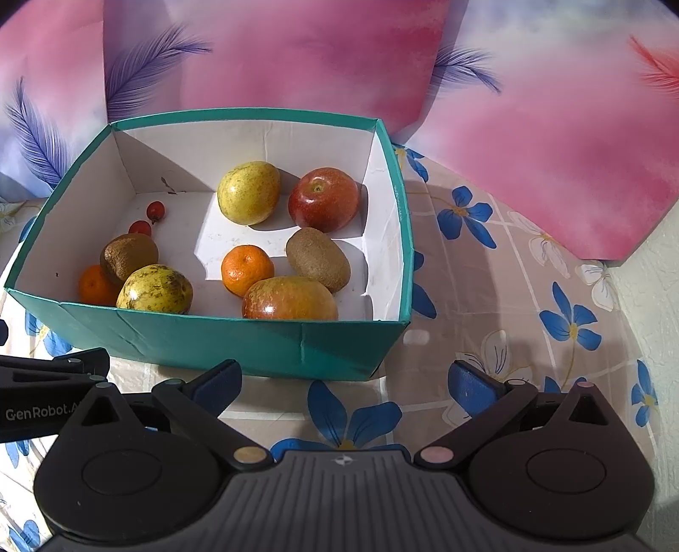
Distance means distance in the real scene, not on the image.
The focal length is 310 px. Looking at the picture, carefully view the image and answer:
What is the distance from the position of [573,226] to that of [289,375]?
0.405 meters

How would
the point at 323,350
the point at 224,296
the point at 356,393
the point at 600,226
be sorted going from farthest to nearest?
1. the point at 600,226
2. the point at 224,296
3. the point at 356,393
4. the point at 323,350

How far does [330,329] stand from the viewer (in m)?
0.157

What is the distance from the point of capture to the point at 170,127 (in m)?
0.253

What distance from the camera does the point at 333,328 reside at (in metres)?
0.156

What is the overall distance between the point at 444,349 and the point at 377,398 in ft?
0.255

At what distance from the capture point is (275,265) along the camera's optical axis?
0.959ft

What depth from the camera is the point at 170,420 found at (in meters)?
0.068

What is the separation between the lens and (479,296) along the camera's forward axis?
0.307 meters

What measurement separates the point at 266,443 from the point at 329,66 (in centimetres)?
39.1

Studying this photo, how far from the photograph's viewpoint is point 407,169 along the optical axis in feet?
1.309

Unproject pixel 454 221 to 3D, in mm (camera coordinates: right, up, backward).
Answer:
(134, 79, -360)

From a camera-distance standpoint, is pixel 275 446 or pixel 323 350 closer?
pixel 323 350

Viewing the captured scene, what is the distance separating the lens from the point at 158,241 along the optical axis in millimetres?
290

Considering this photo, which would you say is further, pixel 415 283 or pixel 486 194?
pixel 486 194

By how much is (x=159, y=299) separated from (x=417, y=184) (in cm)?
32.5

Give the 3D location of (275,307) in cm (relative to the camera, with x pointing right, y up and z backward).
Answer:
(-4.5, -1.4, -20.8)

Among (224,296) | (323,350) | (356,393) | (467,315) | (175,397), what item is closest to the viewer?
(175,397)

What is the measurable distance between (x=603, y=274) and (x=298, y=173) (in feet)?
1.402

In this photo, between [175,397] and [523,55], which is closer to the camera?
[175,397]

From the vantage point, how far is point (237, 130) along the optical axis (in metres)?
0.268

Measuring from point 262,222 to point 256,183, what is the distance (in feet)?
0.172

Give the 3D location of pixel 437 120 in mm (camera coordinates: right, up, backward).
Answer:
(129, 228, -377)
